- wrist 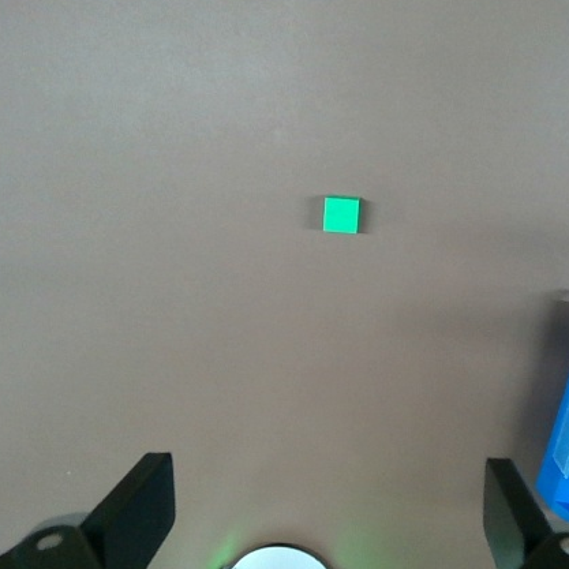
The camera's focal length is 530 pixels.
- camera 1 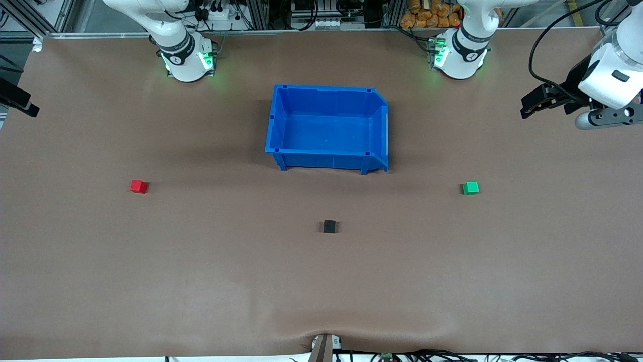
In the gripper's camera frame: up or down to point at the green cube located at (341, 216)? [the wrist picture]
Up.
